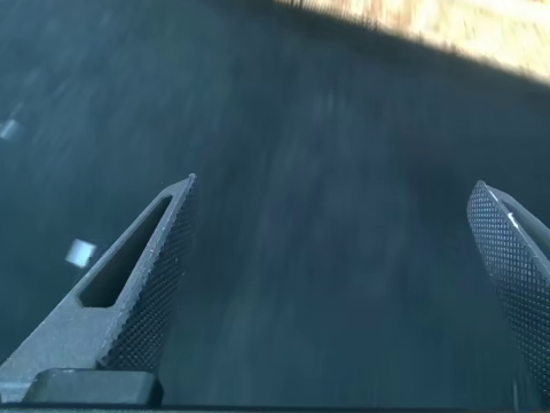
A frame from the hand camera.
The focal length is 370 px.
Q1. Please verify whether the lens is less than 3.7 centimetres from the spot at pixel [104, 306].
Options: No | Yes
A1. No

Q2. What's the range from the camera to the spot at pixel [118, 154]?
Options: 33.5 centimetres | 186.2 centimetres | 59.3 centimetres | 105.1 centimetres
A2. 33.5 centimetres

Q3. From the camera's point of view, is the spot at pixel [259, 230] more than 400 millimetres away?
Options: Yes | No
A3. No

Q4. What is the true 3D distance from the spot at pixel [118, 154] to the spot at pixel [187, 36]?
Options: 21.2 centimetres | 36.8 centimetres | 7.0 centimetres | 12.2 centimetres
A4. 12.2 centimetres

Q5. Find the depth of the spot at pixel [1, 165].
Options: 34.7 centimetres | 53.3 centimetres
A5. 34.7 centimetres

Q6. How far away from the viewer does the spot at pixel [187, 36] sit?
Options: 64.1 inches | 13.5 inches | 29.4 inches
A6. 13.5 inches

